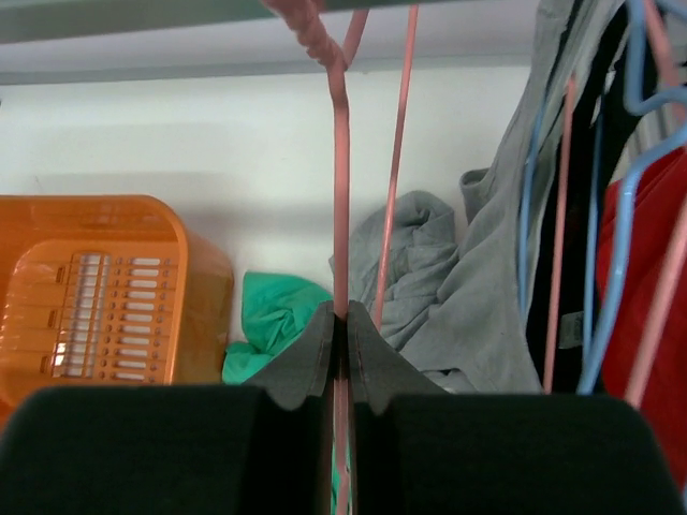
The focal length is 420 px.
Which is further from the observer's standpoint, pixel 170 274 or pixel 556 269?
pixel 170 274

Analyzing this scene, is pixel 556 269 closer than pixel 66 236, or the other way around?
pixel 556 269

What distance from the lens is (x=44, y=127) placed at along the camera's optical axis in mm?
694

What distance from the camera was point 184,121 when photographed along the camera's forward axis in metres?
0.649

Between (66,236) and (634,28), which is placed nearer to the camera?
(634,28)

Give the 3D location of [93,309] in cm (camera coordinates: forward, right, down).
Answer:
(59.1, -35.7, 6.6)

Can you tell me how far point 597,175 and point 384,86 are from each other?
17.00 inches

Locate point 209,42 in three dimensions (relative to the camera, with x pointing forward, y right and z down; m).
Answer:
(0.607, -0.197, -0.323)

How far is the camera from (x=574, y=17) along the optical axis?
0.219m

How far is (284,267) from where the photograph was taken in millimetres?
574

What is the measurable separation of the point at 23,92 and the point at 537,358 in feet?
2.923

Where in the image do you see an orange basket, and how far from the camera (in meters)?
[98, 291], 0.595 meters

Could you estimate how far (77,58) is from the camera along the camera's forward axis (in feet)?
2.188

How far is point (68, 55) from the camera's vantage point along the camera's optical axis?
0.660 meters

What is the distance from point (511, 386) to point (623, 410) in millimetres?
192

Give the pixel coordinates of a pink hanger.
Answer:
(340, 193)

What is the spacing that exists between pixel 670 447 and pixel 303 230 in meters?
0.444

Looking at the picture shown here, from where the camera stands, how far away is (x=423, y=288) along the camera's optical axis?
472 millimetres

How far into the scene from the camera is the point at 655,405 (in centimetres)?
34.0
